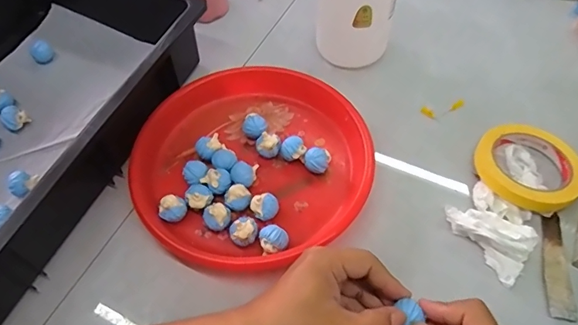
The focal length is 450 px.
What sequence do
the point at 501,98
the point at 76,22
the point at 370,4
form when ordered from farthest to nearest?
1. the point at 76,22
2. the point at 501,98
3. the point at 370,4

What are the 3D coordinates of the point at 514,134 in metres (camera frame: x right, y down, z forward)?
(0.253, -0.031, 0.513)

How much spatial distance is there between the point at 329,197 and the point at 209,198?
128mm

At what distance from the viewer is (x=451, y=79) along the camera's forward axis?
0.57 metres

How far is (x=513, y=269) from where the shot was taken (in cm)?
42.9

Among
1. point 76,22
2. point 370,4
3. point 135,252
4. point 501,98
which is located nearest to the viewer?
point 135,252

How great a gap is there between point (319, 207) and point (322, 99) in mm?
136

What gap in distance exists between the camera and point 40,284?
1.417 ft

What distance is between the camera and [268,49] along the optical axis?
62.5cm

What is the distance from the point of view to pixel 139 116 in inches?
19.80

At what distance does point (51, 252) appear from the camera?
0.45 meters

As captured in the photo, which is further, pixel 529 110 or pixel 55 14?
pixel 55 14

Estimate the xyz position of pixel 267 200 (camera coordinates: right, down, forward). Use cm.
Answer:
(-2.2, 3.9, 45.6)

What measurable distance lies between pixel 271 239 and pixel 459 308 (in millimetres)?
175

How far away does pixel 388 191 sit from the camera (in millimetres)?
481

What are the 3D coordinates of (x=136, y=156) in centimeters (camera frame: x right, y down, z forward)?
(-16.5, -0.7, 48.4)

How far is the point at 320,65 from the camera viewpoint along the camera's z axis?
0.60m

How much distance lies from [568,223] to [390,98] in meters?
0.23

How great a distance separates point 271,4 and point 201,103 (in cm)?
21.5

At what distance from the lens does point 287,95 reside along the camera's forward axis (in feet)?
1.83

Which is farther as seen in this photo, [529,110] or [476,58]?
[476,58]

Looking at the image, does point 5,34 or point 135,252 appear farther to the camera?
point 5,34

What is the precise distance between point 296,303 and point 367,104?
0.30 metres
